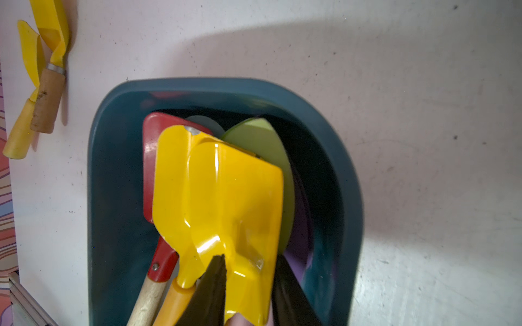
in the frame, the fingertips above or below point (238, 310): Above.
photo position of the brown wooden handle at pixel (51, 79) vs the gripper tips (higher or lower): Higher.
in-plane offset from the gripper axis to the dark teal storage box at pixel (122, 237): 0.11 metres to the left, then 0.04 metres down.
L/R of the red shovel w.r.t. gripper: Left.
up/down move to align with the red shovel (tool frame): 0.06 metres up.
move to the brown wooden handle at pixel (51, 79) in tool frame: 0.27 metres to the left, then 0.07 metres up, then 0.20 metres forward.
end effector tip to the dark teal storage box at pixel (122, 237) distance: 0.13 metres.
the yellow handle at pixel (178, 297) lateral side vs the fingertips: Left.
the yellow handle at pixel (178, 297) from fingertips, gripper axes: 0.05 metres to the left, then 0.05 metres down, then 0.01 metres forward.
